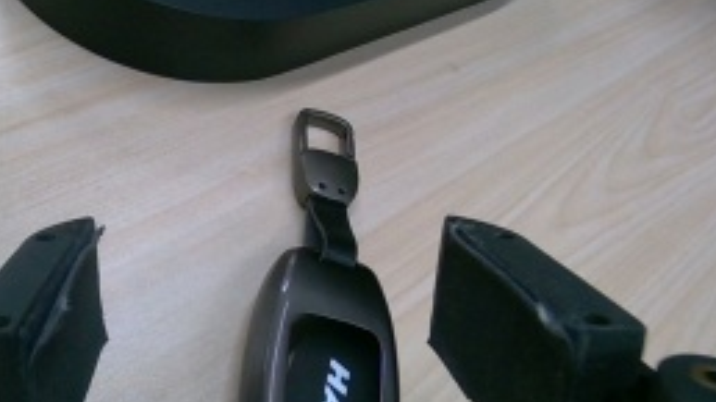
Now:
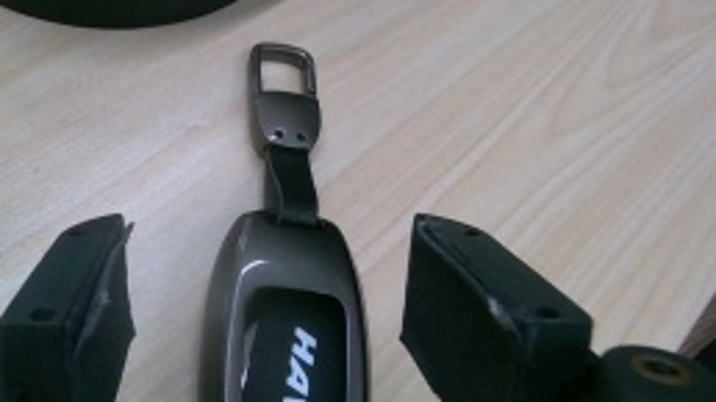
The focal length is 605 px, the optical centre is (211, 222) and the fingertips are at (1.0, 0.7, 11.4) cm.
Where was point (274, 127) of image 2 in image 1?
[318, 180]
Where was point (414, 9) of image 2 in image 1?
[440, 101]
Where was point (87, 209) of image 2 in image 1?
[141, 229]
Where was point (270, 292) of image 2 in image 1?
[311, 321]
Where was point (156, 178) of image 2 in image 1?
[206, 212]
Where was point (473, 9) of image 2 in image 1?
[490, 109]
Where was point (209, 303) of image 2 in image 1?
[251, 328]
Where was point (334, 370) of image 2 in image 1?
out of view
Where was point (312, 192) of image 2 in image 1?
[351, 238]
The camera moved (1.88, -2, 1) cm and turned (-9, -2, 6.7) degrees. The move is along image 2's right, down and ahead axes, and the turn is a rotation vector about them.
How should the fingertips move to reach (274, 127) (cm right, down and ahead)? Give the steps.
In image 1: (318, 180)
Lens distortion: small
With the camera's turn undone = (318, 180) rotated by (9, 2, -6.7) degrees = (331, 68)
Parallax in y = 68 − 127 = -59 px
Pixels from centre = 68 − 222 = -154 px
Depth = (focal length × move down − pixels from centre × move ahead) / parallax = (605 × (-2) − (-154) × 1) / (-59) = (-1210 − (-154)) / (-59) = -1056 / (-59) = 17.9 cm
Right of the camera = (x − centre x) × depth / focal length = (274 − 211) × 17.9 / 605 = 1.9 cm
Down from the camera = (y − centre y) × depth / focal length = (127 − 222) × 17.9 / 605 = -2.8 cm
Offset = (right, down, depth) − fingertips = (1.9, -2.8, 17.9) − (1.0, 0.7, 11.4) = (0.9, -3.5, 6.5) cm
Between the fingers? no
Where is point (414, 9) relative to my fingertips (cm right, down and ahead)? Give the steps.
In image 1: (440, 101)
Lens distortion: small
With the camera's turn undone = (440, 101) rotated by (9, 2, -6.7) degrees = (454, -34)
Parallax in y = -34 − 9 = -43 px
Pixels from centre = -34 − 222 = -256 px
Depth = (focal length × move down − pixels from centre × move ahead) / parallax = (605 × (-2) − (-256) × 1) / (-43) = (-1210 − (-256)) / (-43) = -954 / (-43) = 22.2 cm
Right of the camera = (x − centre x) × depth / focal length = (414 − 211) × 22.2 / 605 = 7.4 cm
Down from the camera = (y − centre y) × depth / focal length = (9 − 222) × 22.2 / 605 = -7.8 cm
Offset = (right, down, depth) − fingertips = (7.4, -7.8, 22.2) − (1.0, 0.7, 11.4) = (6.4, -8.5, 10.8) cm
Between the fingers? no
